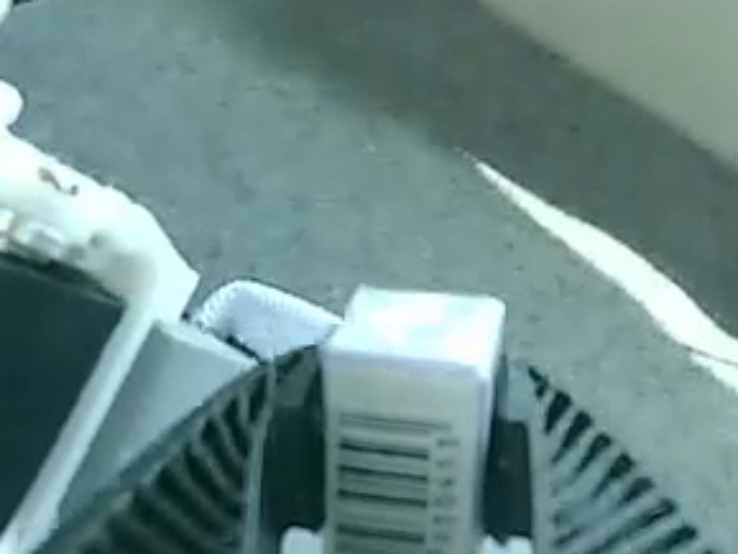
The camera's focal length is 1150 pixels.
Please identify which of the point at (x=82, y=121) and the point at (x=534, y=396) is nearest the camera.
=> point at (x=534, y=396)
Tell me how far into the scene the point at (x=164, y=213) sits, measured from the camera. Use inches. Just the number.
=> 21.4
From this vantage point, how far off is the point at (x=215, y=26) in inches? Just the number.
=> 26.7
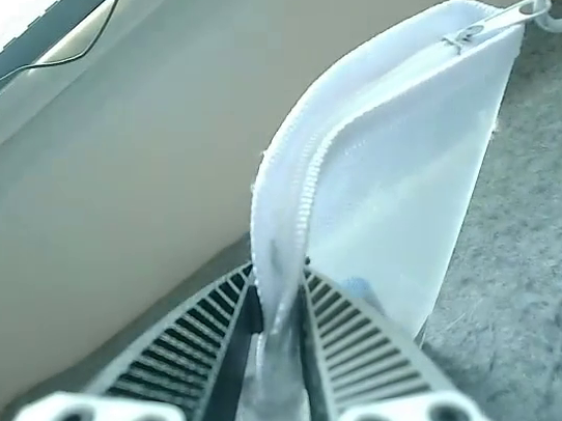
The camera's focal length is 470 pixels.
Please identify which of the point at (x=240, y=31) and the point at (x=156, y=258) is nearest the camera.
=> point at (x=240, y=31)
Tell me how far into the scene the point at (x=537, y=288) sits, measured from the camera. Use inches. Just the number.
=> 11.0
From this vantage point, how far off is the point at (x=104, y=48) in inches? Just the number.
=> 16.2
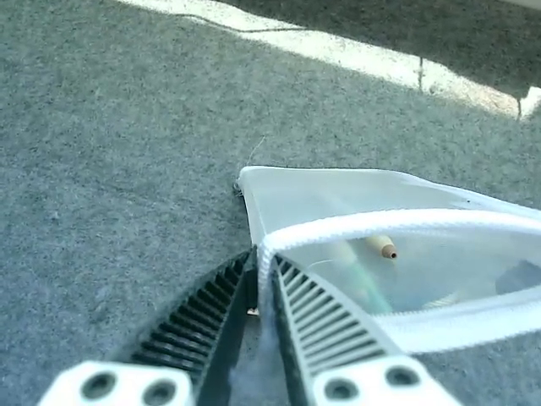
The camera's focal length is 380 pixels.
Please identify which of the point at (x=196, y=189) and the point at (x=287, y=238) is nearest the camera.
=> point at (x=287, y=238)
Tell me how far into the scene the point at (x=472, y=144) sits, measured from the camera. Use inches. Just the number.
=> 14.0
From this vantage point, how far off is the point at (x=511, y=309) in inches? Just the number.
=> 5.6
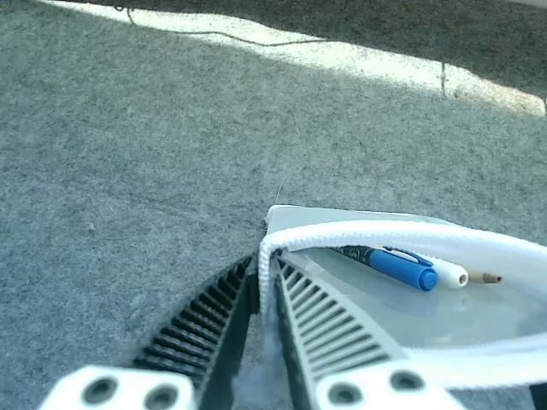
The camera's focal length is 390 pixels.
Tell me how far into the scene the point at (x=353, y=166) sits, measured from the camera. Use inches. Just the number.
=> 13.0
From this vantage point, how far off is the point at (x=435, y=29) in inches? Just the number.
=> 14.7
